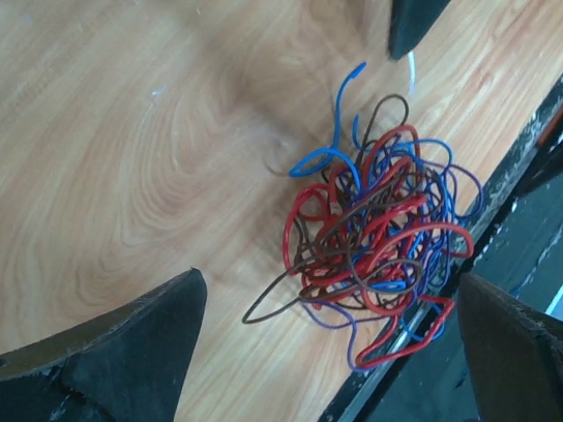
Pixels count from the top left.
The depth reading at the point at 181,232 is 8.5 in.
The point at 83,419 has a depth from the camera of 3.2 in.
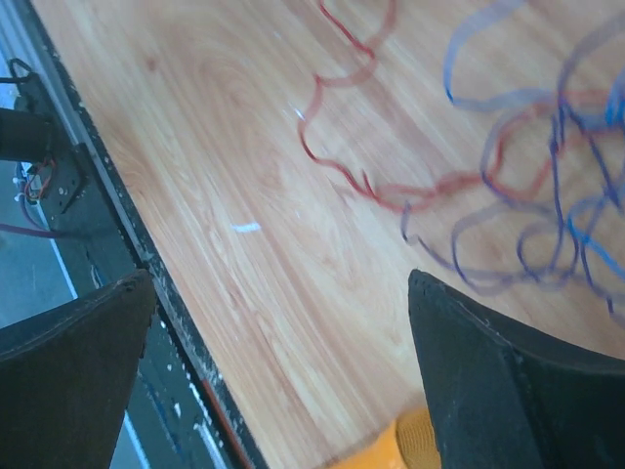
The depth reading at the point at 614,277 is 9.1 in.
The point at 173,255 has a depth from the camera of 16.5 in.
